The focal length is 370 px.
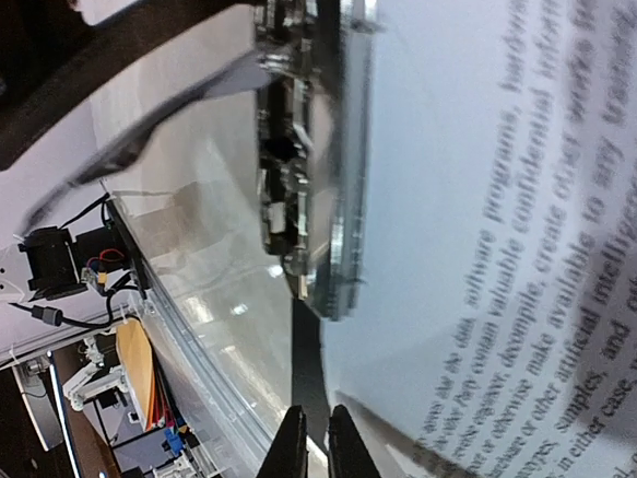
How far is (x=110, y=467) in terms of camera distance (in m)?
3.29

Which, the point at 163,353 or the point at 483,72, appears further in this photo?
the point at 163,353

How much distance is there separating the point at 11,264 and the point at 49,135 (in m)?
0.29

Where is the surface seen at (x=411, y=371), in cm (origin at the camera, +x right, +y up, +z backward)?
(1.9, -2.7, -7.1)

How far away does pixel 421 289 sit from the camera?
0.06 meters

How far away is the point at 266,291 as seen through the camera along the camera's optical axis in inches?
4.86

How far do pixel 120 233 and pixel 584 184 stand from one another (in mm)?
475

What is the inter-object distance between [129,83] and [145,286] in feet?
0.83

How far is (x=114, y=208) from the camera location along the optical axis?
1.533ft

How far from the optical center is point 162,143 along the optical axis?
0.591 ft

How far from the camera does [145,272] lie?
1.272ft

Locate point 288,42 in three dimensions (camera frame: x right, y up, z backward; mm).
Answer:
(-5, 35, -59)

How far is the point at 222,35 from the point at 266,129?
0.05 metres

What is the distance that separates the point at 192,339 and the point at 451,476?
0.24 m

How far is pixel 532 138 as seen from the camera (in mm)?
37

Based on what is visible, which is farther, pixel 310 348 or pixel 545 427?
pixel 310 348

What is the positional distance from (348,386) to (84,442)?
472.1 centimetres

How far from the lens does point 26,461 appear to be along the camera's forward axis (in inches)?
116.88

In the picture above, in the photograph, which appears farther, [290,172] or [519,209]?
[290,172]

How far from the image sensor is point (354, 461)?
67mm

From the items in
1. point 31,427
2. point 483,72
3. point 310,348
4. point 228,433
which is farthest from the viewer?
point 31,427

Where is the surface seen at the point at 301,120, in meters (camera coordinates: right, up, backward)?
(-0.003, 0.021, -0.065)

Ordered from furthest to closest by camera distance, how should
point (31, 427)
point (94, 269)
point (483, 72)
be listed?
1. point (31, 427)
2. point (94, 269)
3. point (483, 72)
